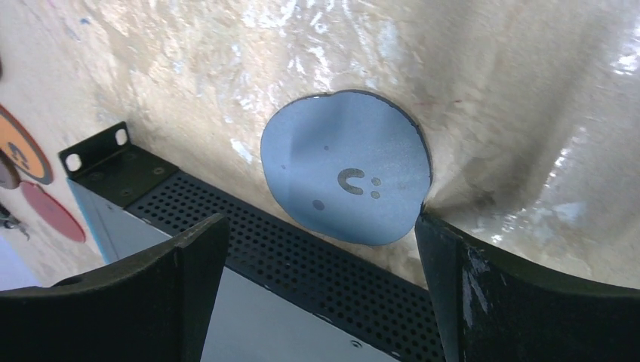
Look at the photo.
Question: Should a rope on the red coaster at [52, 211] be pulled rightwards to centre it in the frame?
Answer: yes

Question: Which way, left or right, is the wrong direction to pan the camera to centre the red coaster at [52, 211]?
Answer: right

